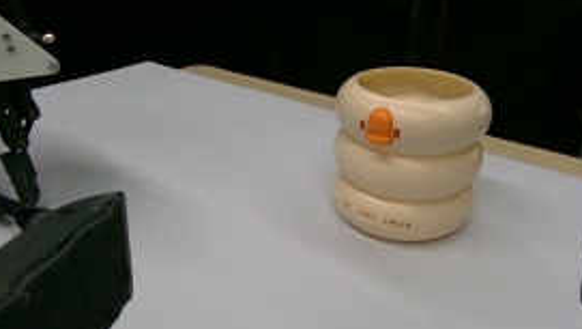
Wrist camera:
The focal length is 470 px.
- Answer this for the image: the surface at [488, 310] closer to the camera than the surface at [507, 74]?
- Yep
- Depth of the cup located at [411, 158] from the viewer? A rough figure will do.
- About 0.28 metres from the camera.
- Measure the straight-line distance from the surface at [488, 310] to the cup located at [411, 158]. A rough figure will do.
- Approximately 0.10 metres.
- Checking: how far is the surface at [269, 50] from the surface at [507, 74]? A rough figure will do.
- Roughly 0.78 metres in a straight line.
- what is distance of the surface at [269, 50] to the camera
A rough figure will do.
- Somewhere near 1.57 metres.
